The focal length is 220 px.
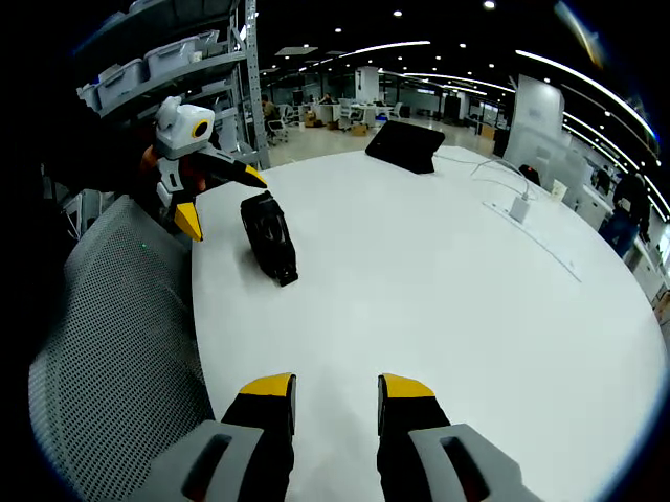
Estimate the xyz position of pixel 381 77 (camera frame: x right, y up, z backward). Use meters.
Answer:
(1.064, 4.518, -3.847)

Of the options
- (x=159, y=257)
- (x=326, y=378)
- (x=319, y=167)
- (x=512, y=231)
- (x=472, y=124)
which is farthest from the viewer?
(x=472, y=124)

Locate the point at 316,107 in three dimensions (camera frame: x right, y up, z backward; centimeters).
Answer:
(-40.0, 305.0, -347.9)

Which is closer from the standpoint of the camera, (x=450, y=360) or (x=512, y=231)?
(x=450, y=360)

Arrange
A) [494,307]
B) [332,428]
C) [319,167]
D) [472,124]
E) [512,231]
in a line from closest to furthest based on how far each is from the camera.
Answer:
[332,428], [494,307], [512,231], [319,167], [472,124]

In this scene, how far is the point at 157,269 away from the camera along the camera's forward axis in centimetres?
23.2

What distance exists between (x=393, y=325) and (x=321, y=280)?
96mm

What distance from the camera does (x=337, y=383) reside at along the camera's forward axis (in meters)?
0.170

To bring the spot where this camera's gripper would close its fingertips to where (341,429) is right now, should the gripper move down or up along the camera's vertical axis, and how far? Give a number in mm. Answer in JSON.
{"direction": "down", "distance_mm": 68}

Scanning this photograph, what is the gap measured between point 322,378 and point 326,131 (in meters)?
4.266

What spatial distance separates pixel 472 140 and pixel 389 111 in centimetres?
187.3

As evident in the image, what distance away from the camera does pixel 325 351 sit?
0.192 m

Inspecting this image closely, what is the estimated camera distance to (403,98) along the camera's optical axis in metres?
4.092

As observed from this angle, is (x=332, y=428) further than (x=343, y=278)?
No

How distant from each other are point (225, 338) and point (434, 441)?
0.695 feet

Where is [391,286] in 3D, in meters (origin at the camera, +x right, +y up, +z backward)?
(0.061, -0.024, -0.249)

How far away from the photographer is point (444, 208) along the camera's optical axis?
0.385m

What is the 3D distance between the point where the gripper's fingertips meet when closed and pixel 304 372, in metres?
0.070

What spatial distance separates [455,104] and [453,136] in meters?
1.670

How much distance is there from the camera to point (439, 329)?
0.669 ft

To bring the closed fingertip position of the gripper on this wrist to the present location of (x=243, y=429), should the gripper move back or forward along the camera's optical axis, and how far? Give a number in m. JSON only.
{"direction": "back", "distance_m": 0.071}

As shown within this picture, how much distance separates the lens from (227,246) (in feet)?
1.009

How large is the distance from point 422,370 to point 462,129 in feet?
19.741

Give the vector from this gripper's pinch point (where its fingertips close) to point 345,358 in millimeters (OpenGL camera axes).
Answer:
(4, -22, -62)

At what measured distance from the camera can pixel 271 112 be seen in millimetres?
2721

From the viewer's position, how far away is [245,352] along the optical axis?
0.189 m

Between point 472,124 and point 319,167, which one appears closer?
point 319,167
